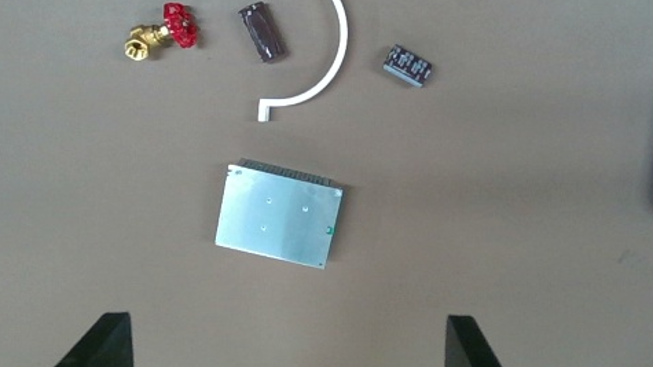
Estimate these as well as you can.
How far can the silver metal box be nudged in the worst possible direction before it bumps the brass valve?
14.8 cm

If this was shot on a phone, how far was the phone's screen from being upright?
74°

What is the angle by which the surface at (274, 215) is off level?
0°

